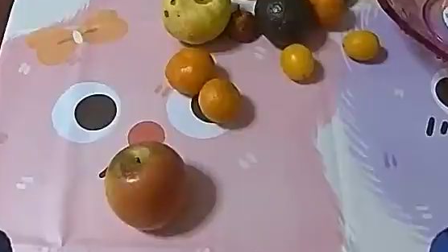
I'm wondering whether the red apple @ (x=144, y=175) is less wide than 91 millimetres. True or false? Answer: True
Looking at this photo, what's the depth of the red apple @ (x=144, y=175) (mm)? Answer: 370
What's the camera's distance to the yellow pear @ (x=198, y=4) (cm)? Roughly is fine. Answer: 47
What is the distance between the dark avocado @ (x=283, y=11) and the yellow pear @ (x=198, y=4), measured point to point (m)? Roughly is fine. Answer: 0.08
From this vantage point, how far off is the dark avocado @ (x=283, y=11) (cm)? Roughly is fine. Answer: 47
